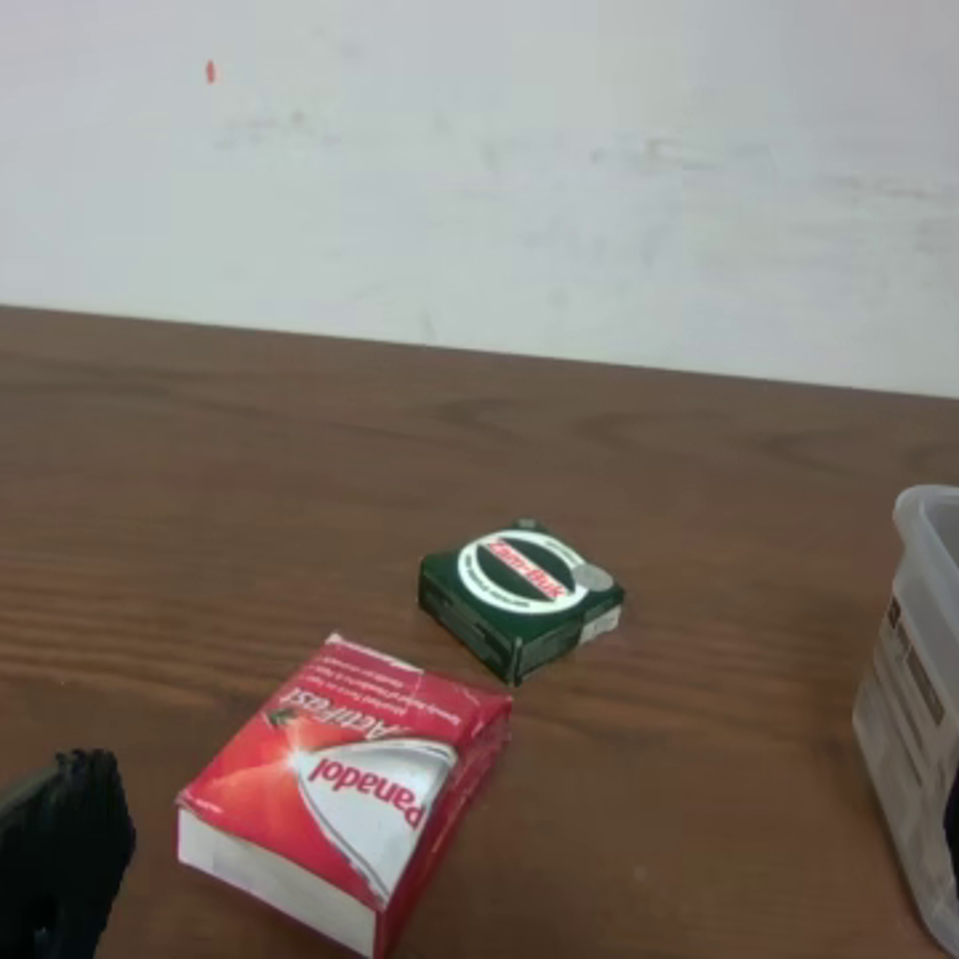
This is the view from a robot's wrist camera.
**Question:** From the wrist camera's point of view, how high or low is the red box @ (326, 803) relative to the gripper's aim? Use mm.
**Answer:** Down by 118mm.

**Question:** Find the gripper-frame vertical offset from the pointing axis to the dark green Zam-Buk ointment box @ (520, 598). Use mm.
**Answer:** Down by 122mm.

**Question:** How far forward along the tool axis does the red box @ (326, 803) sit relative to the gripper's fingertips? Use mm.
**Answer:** Approx. 110mm.

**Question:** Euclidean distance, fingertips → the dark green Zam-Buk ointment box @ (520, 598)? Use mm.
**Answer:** Approx. 253mm.

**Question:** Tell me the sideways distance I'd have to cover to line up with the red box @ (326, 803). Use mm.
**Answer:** Left by 55mm.

